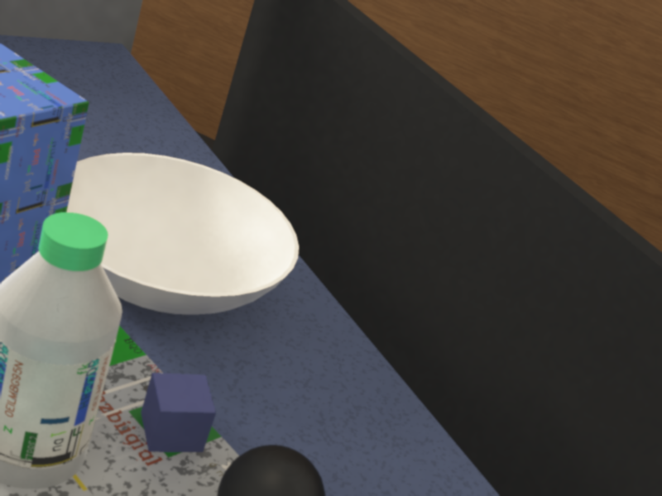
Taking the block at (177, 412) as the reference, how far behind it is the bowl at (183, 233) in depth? 20.1 centimeters
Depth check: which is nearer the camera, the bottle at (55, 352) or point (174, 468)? The bottle at (55, 352)
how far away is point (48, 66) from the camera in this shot 93.2 centimeters
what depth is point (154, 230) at 73.8 centimeters
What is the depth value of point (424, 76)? 88.5 centimeters
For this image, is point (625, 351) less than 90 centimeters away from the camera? Yes
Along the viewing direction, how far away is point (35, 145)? 51.3 centimeters
